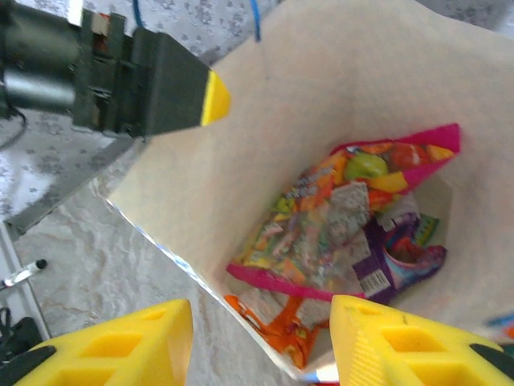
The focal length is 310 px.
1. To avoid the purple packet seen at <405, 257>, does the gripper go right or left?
left
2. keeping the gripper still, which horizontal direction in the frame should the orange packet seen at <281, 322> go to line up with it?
left
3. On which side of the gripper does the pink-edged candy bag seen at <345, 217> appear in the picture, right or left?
right
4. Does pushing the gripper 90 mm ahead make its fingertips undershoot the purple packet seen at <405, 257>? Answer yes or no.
yes
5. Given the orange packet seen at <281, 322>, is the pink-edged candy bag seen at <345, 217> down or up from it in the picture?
up
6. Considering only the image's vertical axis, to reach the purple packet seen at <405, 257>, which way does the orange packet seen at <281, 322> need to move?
up
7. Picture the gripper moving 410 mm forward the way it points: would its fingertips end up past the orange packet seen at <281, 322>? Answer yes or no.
yes
